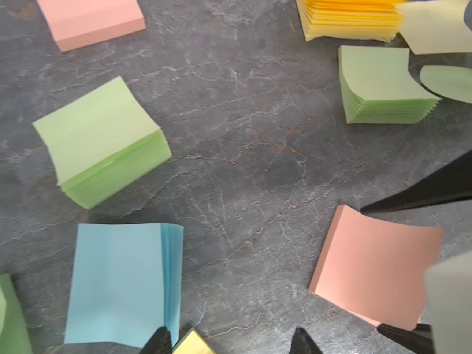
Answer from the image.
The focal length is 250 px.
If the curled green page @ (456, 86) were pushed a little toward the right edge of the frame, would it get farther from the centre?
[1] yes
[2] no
1
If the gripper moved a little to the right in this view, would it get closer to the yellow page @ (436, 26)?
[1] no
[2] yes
2
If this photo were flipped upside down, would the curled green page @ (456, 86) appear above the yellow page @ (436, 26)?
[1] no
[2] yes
2
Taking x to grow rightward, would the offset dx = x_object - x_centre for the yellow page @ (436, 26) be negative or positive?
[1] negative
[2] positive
2
